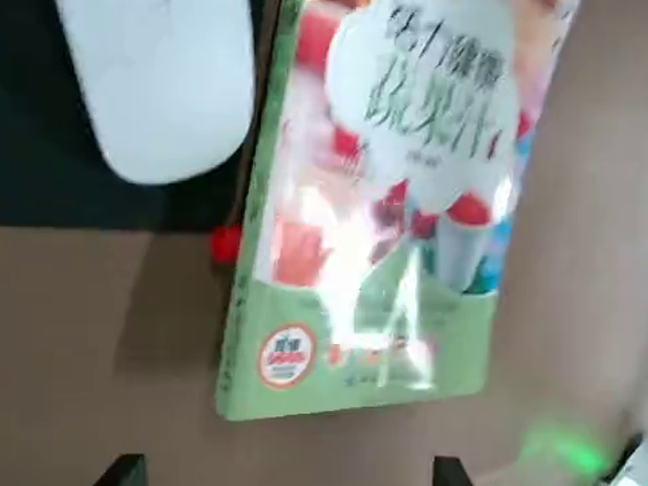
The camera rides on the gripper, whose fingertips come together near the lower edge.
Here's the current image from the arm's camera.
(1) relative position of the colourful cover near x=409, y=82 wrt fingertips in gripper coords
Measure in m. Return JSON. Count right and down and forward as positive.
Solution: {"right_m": 0.046, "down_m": -0.136, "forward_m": 0.093}
